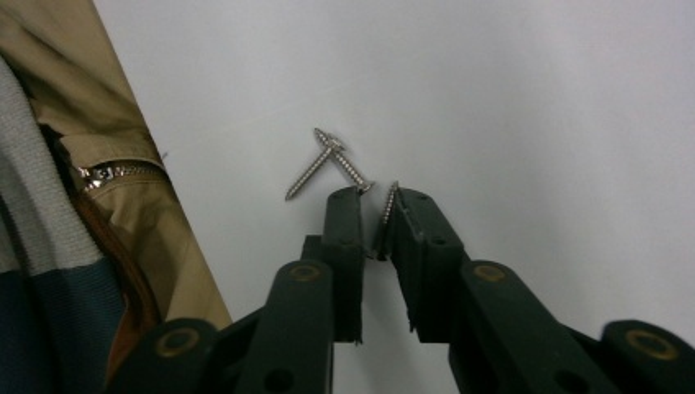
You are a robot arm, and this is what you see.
Could you work out the distance between the surface at (641,263) and the surface at (212,255) (inches)?
Answer: 5.4 in.
Please estimate how far the surface at (28,363) lies from the surface at (641,258). Answer in inches.
Answer: 9.4 in.
Checking: how far is the surface at (641,258) from my camera right now (inches)?
Answer: 4.4 in.
Can you tell how far the surface at (212,255) is from the camera (inches)?
Answer: 4.4 in.
What's the range from the camera to the surface at (641,263) (inches)?
Answer: 4.4 in.
camera to the surface at (474,25) distance pls
Answer in inches.
Answer: 4.2 in.
Find the depth of the surface at (659,176). Answer in inches.
Answer: 4.3 in.
